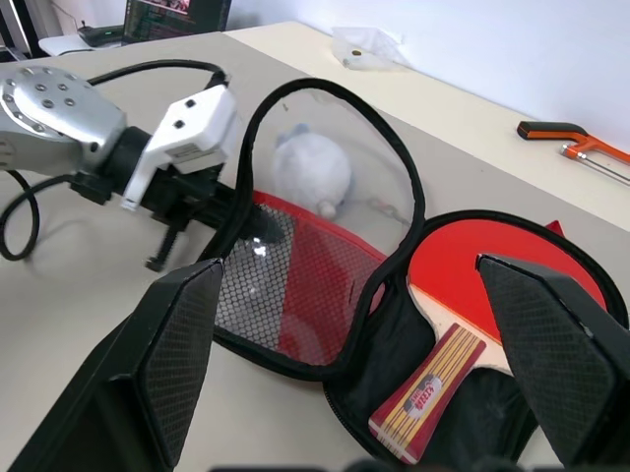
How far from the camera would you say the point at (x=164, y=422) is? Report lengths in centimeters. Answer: Depth: 6.7 cm.
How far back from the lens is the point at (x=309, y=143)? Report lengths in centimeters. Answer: About 34.0 cm from the camera.
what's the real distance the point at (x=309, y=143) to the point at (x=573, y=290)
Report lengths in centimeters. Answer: Close to 28.5 cm.
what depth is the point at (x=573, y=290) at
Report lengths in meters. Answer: The depth is 0.075 m.
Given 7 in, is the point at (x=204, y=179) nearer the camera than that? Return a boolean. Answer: false
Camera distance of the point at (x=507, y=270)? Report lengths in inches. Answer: 3.6 in.
